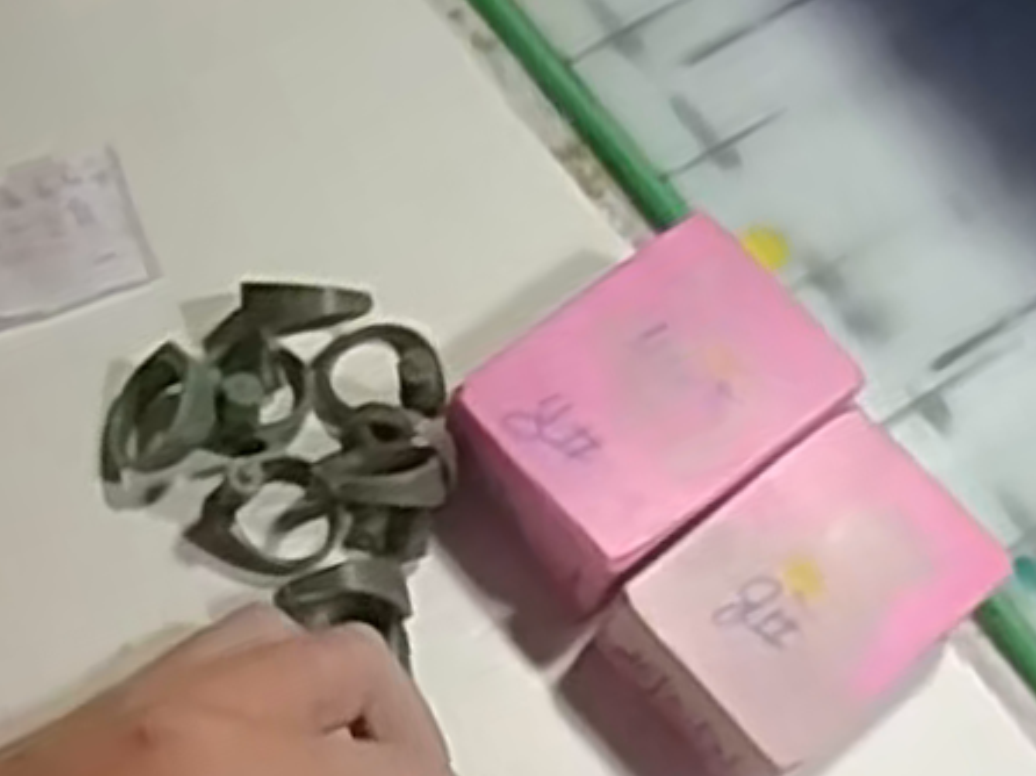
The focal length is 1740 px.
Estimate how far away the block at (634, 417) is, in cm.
37.5
